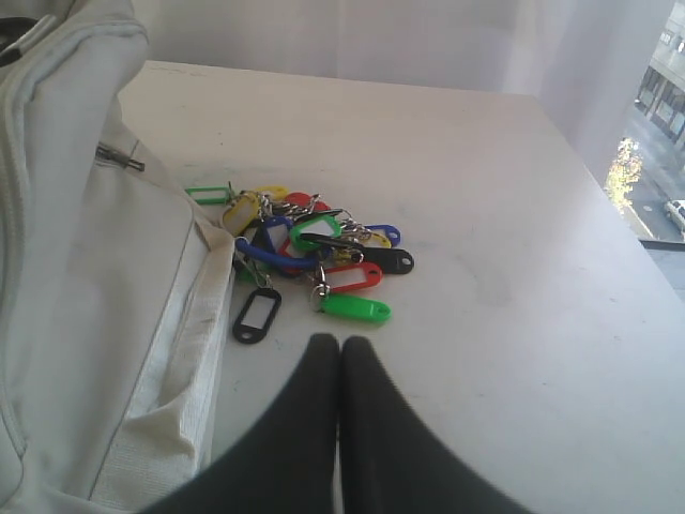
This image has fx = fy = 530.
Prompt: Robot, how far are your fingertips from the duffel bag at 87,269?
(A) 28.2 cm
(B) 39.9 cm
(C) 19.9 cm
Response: C

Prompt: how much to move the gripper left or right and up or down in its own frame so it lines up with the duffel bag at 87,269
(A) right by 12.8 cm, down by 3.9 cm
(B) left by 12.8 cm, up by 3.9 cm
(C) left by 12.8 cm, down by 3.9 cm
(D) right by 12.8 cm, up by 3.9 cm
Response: C

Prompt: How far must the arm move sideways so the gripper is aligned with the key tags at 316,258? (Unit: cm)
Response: Left by 1.5 cm

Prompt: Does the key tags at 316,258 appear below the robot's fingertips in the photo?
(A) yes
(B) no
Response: B

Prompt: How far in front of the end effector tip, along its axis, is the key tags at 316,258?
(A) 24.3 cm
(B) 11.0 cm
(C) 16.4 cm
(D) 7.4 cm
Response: A

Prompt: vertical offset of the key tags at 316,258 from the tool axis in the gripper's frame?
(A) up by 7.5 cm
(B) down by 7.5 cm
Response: B

